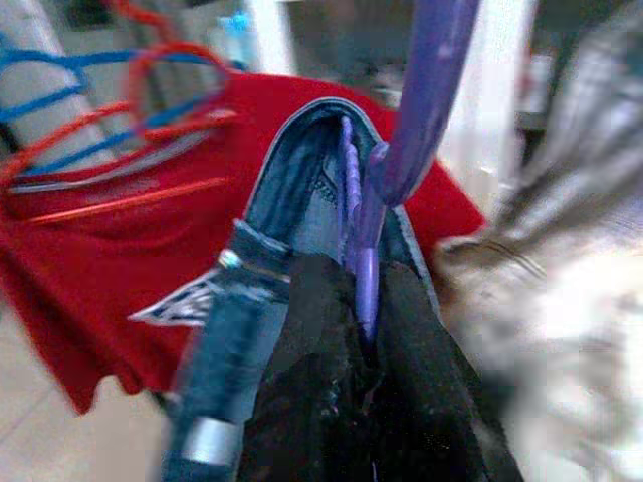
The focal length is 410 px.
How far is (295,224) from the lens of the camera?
0.711 feet

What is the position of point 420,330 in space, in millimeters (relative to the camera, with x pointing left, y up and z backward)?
(-16, -16, -68)

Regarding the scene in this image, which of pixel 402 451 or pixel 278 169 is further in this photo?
pixel 278 169

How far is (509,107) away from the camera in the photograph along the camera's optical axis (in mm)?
624

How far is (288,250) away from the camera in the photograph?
0.222m

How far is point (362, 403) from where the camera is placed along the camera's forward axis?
0.063 meters

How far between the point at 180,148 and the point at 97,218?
0.093 m

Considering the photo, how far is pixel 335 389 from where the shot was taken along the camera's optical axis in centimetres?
5.9

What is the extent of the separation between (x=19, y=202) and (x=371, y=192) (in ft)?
1.080

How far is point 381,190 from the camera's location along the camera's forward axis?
0.066 m

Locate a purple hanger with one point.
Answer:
(367,252)

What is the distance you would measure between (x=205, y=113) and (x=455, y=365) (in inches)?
10.90

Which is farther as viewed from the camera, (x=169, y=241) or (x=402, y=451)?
(x=169, y=241)

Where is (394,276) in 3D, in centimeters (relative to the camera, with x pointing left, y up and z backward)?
(-1.4, -0.8, -8.0)

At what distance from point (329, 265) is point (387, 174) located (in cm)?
2.6

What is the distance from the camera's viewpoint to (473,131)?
660 mm

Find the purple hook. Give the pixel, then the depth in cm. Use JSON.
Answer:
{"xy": [427, 90], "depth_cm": 5.5}

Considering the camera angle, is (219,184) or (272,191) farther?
(219,184)

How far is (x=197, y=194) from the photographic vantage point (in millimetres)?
328
